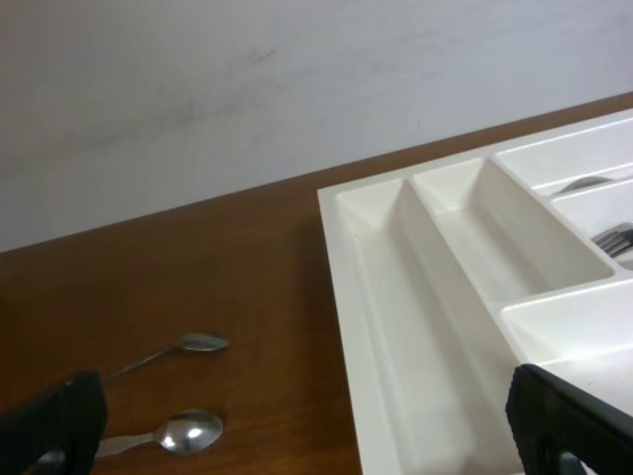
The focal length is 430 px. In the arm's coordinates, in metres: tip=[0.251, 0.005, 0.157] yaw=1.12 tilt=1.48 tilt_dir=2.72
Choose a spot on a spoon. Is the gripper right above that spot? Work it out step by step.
Spoon: at (190, 433)
Spot straight below the gripper: below the picture
Gap right in the picture ≈ -0.121 m
Gap up in the picture ≈ 0.110 m
Picture right, in the arm's axes = (cos(yaw), sin(yaw)) = (cos(1.12), sin(1.12)) = (0.436, 0.900)
Picture up, in the arm's axes = (-sin(yaw), cos(yaw)) = (-0.900, 0.436)
Move = gap right · picture right + gap up · picture up = -0.121 · (0.436, 0.900) + 0.110 · (-0.900, 0.436) = (-0.152, -0.061) m
Target = tip + move = (0.251, 0.005) + (-0.152, -0.061) = (0.099, -0.056) m
Length of the move = √((-0.152)² + (-0.061)²) = 0.164 m
Lined up (within 0.02 m)? 0.164 ≥ 0.02, so no
